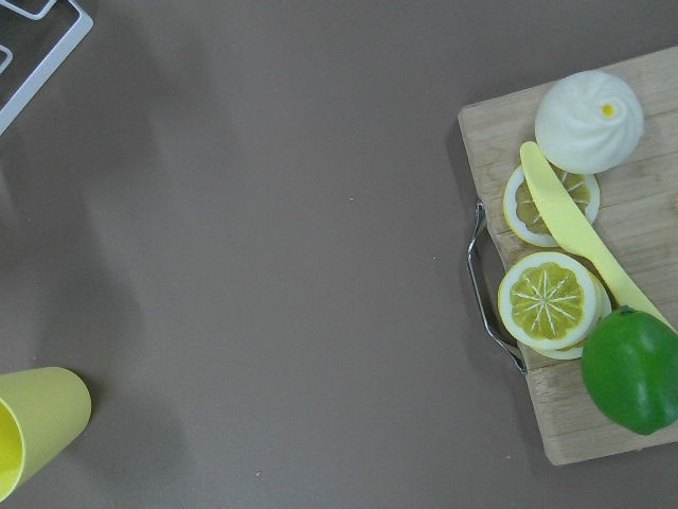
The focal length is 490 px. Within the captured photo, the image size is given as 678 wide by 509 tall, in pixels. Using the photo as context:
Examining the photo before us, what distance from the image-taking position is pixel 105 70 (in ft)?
1.181

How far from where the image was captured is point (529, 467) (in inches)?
13.09

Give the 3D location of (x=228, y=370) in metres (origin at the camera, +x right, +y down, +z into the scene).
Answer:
(-0.080, 0.081, 0.355)

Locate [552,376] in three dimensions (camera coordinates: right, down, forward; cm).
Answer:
(13.6, 7.6, 31.5)

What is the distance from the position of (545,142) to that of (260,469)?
29.0cm

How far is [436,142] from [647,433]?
8.40 inches

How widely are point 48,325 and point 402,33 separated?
333 millimetres

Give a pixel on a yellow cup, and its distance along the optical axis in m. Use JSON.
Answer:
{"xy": [31, 428], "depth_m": 0.294}

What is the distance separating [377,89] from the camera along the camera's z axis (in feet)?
1.109

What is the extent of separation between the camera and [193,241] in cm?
35.5

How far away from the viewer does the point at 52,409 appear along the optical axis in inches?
12.62

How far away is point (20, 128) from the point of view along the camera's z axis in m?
0.369

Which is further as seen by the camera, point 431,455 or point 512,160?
point 431,455

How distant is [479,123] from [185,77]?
208 mm

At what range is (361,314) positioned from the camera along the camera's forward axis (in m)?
0.343

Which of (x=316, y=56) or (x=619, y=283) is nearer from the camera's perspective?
(x=619, y=283)

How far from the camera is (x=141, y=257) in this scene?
36.0 cm

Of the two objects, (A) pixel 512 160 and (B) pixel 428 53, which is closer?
(A) pixel 512 160
